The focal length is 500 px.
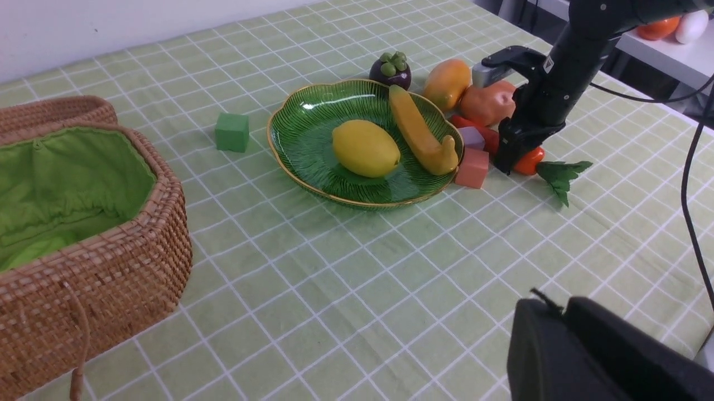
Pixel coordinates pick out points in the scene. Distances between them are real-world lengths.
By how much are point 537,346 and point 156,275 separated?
385mm

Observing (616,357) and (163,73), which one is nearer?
(616,357)

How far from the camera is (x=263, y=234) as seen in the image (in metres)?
0.55

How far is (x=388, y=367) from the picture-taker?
0.46 metres

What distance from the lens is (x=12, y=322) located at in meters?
0.35

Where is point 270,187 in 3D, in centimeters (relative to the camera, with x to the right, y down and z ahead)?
(-10.7, -2.3, 60.5)

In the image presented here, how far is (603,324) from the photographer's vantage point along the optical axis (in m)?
0.10

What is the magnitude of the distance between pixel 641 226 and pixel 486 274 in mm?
236

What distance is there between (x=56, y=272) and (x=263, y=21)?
64.0 centimetres

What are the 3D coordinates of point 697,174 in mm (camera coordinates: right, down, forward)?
(483, -46, 723)

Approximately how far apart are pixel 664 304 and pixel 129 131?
1.893 feet

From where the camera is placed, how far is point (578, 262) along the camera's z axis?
0.58 meters

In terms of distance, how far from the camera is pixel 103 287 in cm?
38.8

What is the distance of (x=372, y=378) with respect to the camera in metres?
0.46

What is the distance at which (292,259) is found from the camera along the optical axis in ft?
1.76

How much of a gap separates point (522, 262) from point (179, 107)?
19.21 inches

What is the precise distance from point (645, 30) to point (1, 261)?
116.3 centimetres

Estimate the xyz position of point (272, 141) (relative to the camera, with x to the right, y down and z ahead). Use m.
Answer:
(-0.104, -0.078, 0.602)

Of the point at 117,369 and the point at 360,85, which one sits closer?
the point at 117,369

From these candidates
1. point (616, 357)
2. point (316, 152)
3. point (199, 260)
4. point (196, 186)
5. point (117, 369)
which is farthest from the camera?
point (316, 152)

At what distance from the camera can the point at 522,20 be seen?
1237 mm

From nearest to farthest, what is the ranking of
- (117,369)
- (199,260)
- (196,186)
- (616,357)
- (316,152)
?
1. (616,357)
2. (117,369)
3. (199,260)
4. (196,186)
5. (316,152)

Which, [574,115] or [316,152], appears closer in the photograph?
[316,152]
